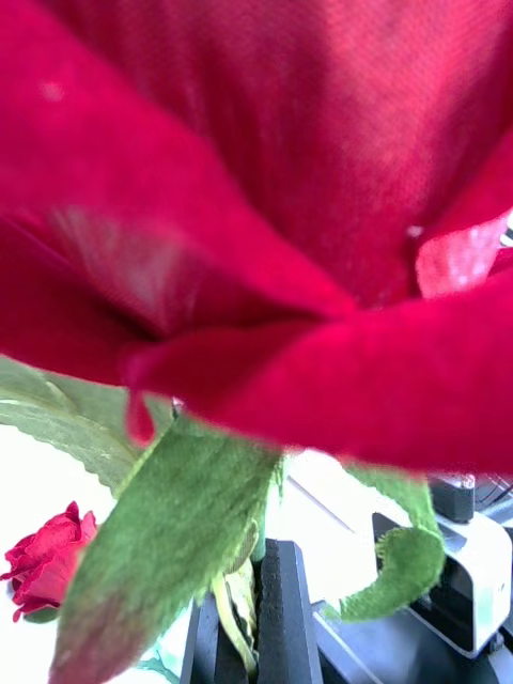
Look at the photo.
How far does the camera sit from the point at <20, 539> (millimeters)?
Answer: 328 mm
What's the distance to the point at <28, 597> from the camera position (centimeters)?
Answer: 29.7 cm
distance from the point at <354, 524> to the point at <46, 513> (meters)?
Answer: 0.427 m
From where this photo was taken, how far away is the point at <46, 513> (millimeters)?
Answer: 379 mm
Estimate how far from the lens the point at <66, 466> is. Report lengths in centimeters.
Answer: 43.2 cm
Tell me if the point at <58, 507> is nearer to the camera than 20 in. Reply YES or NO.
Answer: YES
